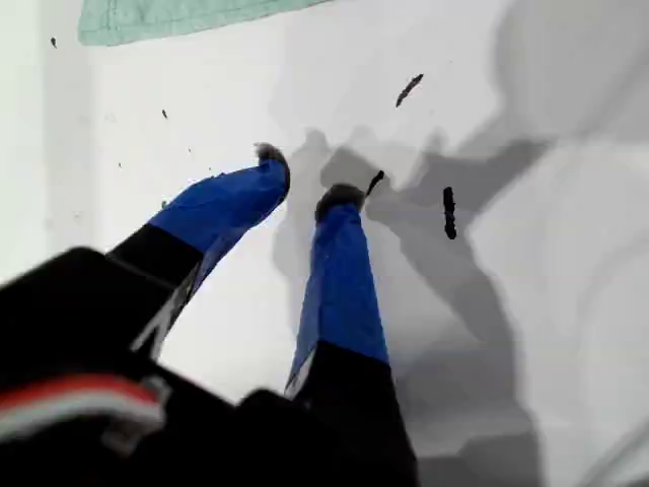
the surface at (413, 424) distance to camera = 0.184 m
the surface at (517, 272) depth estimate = 0.157 m
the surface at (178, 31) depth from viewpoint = 0.204 m
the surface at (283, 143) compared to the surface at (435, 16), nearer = The surface at (435, 16)
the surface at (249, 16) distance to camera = 0.186 m
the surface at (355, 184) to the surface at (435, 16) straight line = 0.059 m
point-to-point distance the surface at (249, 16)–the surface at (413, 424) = 0.163 m
